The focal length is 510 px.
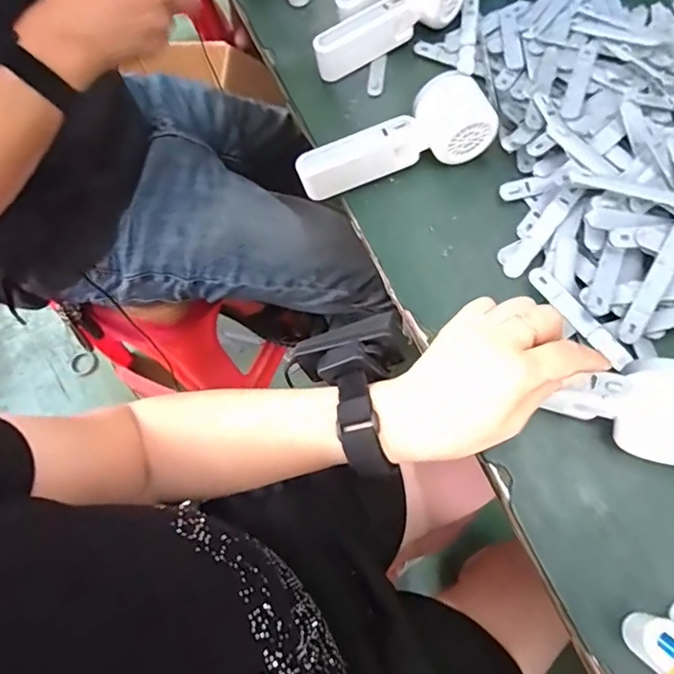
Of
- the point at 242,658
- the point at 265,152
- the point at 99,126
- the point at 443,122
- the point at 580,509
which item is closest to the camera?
the point at 242,658

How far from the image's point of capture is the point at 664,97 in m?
0.384

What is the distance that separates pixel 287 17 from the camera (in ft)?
1.802

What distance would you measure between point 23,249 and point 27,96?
233 millimetres

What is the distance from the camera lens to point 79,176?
1.898 ft

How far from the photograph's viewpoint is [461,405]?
295 mm

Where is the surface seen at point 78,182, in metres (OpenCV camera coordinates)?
(-0.290, -0.174, 0.583)

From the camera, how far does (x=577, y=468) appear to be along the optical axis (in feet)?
1.120

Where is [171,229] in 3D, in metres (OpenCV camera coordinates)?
(-0.196, -0.129, 0.615)

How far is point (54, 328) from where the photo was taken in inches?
51.22

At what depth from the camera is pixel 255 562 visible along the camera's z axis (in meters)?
0.262

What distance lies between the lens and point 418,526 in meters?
0.534

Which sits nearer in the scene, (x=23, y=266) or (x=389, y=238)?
(x=389, y=238)

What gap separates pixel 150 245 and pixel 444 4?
16.47 inches

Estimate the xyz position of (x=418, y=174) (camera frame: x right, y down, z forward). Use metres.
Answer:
(0.073, -0.143, 0.441)

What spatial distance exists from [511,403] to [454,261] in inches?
6.34

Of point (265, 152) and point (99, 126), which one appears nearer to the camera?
point (99, 126)

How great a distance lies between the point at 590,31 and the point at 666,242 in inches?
9.76

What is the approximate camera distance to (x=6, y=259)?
0.591m

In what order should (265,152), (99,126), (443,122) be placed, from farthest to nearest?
(265,152) → (99,126) → (443,122)

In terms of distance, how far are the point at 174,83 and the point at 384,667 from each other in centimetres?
79.7

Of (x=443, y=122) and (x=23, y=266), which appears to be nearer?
(x=443, y=122)

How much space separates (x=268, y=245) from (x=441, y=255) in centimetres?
26.6
